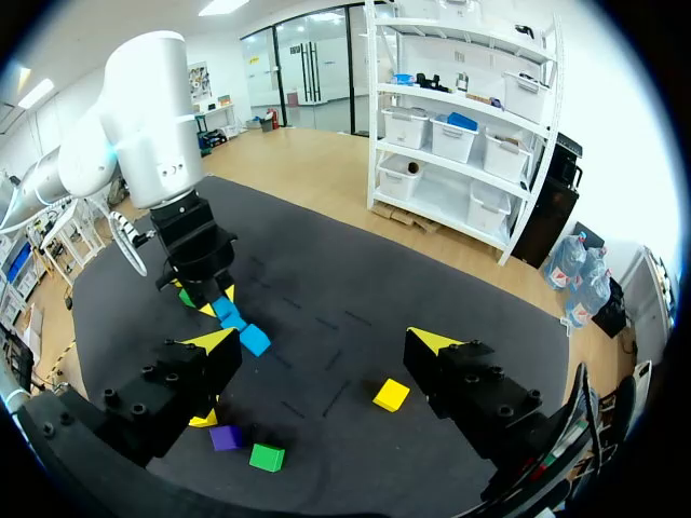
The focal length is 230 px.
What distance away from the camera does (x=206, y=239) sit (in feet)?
0.745

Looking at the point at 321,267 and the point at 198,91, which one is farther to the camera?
the point at 198,91

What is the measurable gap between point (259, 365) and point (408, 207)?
1.407 m

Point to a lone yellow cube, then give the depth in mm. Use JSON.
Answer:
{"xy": [391, 394], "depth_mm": 216}

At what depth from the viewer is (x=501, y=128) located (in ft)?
3.413

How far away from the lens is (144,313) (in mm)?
332

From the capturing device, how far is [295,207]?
0.543 metres

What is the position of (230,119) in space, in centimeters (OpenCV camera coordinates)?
(-173.1, -227.7, 316.3)

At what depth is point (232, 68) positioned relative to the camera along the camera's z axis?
2.642 meters

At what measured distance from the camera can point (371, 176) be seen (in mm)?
1530

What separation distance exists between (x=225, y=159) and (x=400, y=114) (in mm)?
2463

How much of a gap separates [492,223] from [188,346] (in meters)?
1.509

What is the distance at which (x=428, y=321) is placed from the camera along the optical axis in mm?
311

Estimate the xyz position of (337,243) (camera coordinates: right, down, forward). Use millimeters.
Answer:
(11, -16, 443)

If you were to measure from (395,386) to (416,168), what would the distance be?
4.297ft

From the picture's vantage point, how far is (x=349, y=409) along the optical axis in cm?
23.1

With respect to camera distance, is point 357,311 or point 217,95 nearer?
point 357,311

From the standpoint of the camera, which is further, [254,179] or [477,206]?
[254,179]
